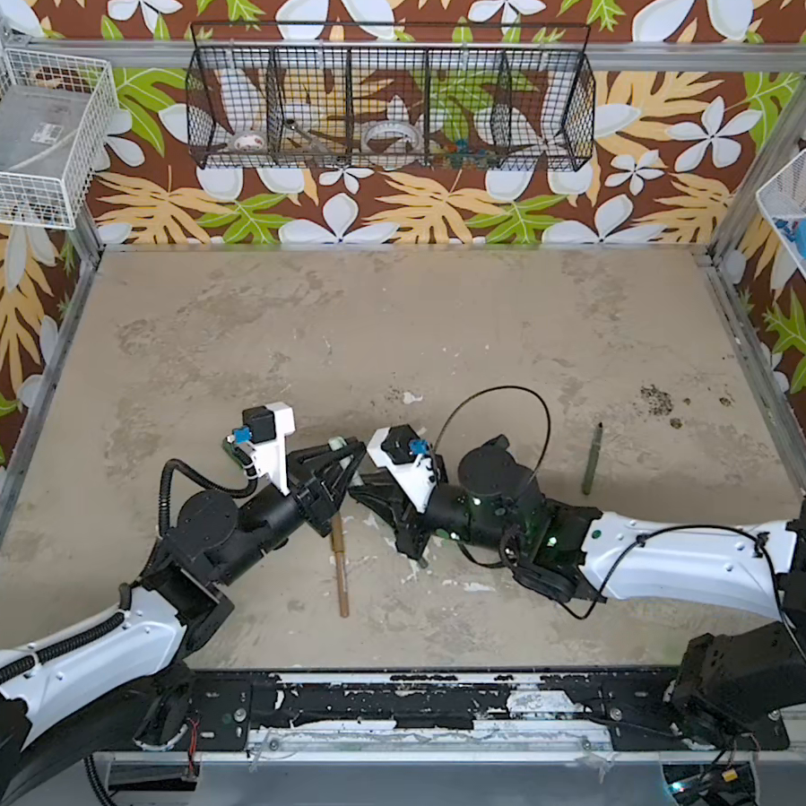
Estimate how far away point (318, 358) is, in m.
1.075
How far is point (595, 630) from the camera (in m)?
0.823
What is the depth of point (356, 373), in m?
1.048
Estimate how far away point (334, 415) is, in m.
1.015
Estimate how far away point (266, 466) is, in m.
0.686
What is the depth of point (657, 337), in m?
1.107
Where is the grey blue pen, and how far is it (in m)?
(588, 476), 0.942 m
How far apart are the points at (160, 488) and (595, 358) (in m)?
0.739
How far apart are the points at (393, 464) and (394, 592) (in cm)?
26.6
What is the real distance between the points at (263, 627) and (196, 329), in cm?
49.6
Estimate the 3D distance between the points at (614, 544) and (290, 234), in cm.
84.4
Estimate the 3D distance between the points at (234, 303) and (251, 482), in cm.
51.4
